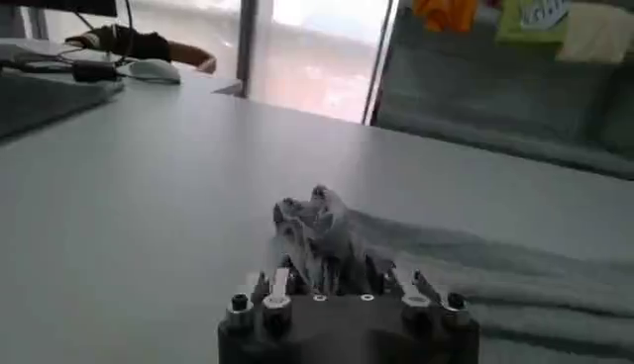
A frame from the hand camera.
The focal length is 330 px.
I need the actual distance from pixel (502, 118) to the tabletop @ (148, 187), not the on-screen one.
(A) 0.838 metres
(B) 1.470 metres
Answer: (B)
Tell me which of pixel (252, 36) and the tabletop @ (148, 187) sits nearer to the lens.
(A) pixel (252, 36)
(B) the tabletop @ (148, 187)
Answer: (B)
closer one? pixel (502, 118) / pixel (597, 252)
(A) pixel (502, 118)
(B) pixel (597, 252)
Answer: (B)
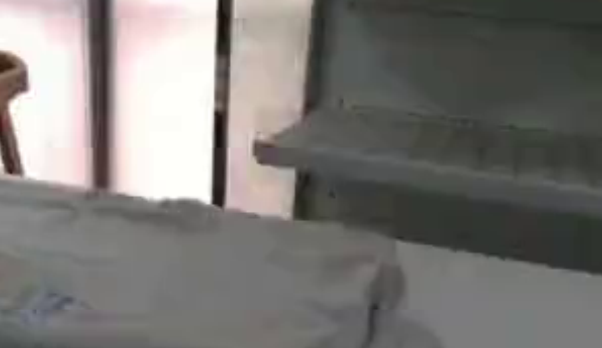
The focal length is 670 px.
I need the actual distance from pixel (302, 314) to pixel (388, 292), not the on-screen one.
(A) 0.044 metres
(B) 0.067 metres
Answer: (B)
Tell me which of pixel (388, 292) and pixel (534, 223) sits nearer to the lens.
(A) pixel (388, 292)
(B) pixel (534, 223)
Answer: (A)
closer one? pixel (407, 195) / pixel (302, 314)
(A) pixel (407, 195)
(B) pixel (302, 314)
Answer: (B)
